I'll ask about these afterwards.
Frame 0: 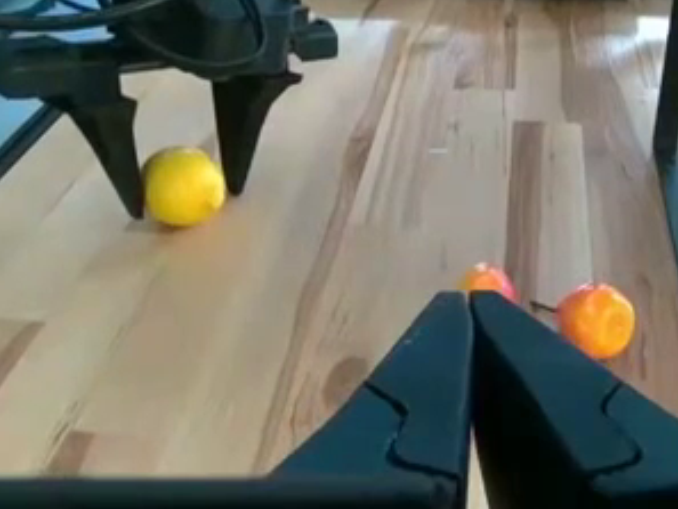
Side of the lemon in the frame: left.
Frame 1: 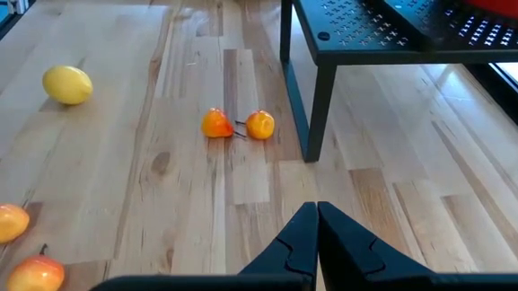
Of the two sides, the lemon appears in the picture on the left.
